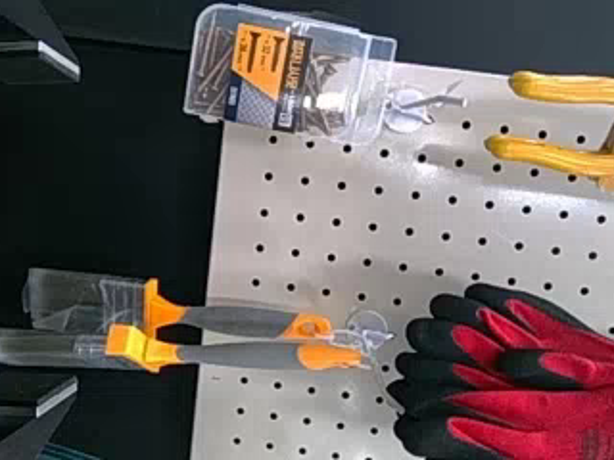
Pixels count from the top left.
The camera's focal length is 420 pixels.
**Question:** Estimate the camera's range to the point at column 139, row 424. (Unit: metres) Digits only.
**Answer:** 0.398

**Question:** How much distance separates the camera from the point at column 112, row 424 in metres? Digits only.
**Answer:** 0.399

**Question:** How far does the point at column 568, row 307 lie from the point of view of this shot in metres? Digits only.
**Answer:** 0.352

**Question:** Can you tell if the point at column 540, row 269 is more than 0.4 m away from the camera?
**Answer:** No.

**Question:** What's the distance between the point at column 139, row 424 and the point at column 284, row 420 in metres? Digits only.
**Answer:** 0.153

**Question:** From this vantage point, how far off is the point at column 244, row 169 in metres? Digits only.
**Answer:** 0.331

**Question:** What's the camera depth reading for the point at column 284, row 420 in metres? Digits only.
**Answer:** 0.364

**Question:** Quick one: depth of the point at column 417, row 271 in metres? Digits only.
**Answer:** 0.345

